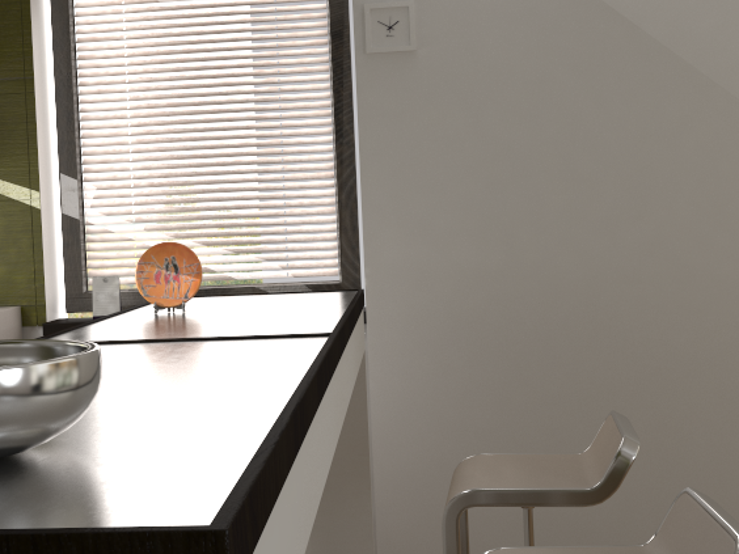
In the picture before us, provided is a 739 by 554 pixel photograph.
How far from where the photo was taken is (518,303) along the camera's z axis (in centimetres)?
429

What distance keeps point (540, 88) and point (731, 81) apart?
2.19 ft

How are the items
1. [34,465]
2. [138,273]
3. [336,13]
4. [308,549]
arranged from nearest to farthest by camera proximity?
1. [34,465]
2. [138,273]
3. [308,549]
4. [336,13]

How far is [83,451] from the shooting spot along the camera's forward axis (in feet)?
3.90

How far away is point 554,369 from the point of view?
4298mm

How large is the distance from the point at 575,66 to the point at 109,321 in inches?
83.5

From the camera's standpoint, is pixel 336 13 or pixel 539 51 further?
pixel 336 13

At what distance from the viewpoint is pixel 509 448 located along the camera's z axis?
4.32 meters

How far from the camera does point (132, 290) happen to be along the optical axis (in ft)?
15.1

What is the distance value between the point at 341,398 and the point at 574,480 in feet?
2.15

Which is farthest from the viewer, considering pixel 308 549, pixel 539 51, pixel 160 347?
pixel 539 51

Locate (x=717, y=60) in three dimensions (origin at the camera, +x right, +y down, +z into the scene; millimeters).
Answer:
(1232, -770, 4226)

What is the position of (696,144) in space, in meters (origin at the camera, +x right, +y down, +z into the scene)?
(1.16, -0.47, 4.24)

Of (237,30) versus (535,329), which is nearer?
(535,329)

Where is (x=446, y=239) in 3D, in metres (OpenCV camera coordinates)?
(0.28, -0.14, 4.29)

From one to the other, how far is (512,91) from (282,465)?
3.22 m

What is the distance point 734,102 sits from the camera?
4.23 metres

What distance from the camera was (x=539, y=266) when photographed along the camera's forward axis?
169 inches

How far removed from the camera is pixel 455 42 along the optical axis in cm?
425

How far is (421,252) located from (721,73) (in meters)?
1.23

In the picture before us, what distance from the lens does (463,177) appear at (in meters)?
4.27

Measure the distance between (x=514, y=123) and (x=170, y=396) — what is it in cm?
290

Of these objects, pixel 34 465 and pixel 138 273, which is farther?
pixel 138 273
